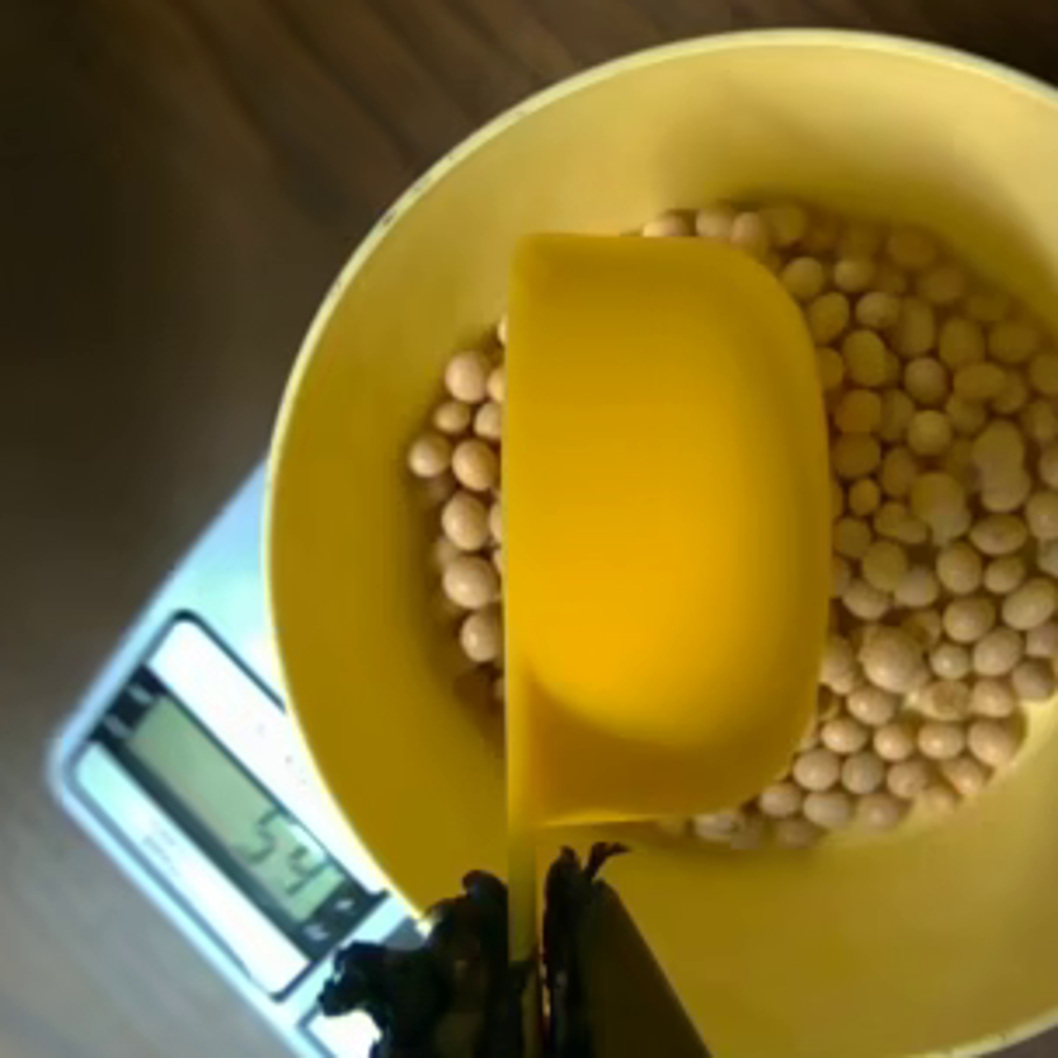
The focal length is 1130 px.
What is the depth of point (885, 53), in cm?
11.3
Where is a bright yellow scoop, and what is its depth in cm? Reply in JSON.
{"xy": [666, 537], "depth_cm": 10.0}
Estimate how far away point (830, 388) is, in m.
0.15
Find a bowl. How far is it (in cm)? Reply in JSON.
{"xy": [875, 955], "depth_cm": 14.4}
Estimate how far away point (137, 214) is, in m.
0.23
